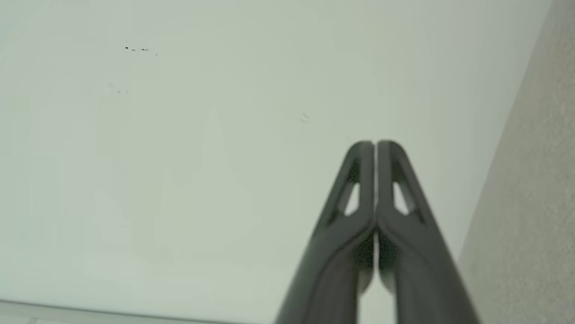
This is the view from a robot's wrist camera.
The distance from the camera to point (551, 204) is 0.294 meters.
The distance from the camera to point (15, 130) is 0.865 meters.
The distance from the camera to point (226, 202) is 0.889 meters.
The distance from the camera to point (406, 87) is 0.660 meters.
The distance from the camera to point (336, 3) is 0.601 meters.
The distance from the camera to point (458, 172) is 0.745 meters.
